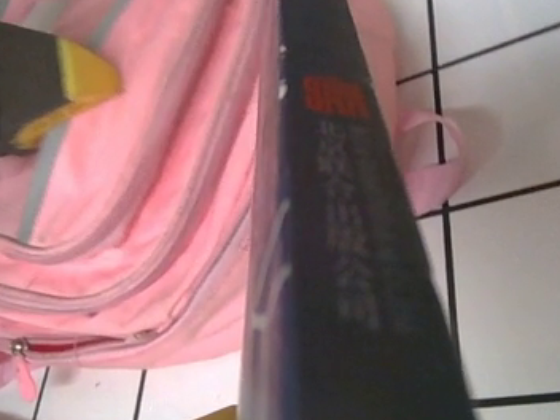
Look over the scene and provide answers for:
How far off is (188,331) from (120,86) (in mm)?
137

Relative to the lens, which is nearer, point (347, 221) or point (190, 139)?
point (347, 221)

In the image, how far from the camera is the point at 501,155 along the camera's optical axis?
325 mm

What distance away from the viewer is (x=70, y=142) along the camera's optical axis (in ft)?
1.113

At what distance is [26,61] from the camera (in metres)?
0.315

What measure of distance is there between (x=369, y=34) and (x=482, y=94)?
73mm

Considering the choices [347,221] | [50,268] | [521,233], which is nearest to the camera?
[347,221]

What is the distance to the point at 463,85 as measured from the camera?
0.362 metres

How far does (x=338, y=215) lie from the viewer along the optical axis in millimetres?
60

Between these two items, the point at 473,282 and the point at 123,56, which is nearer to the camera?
the point at 473,282

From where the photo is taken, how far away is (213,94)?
342mm

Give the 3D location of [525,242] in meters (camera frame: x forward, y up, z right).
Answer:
(0.294, -0.015, 0.115)

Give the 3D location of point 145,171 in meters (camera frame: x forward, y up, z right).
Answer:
(0.333, 0.021, -0.071)

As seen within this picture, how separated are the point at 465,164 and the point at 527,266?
0.070m

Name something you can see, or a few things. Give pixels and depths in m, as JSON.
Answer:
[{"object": "book", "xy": [341, 233], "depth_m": 0.058}, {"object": "bag", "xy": [150, 201], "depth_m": 0.336}]

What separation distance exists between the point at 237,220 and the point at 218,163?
36 mm

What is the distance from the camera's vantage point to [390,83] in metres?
0.356

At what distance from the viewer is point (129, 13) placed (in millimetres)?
364
